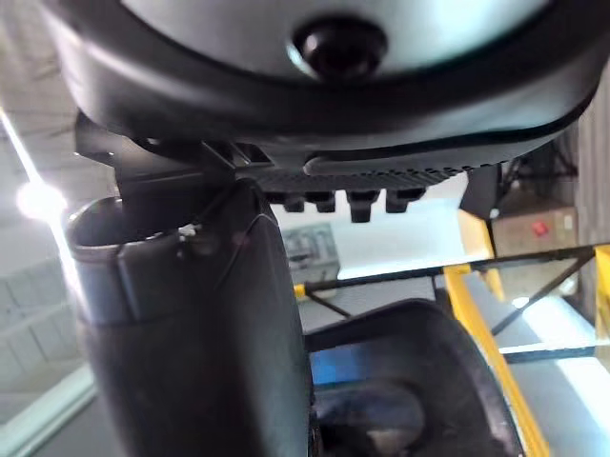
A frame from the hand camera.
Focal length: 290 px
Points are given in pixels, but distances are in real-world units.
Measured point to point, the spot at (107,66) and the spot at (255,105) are 2.5 cm apart.
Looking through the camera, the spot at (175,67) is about 4.9 cm away.
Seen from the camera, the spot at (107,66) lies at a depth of 4.8 cm.
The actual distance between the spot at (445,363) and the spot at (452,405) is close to 2.3 cm.
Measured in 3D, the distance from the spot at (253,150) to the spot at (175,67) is 2.2 cm.
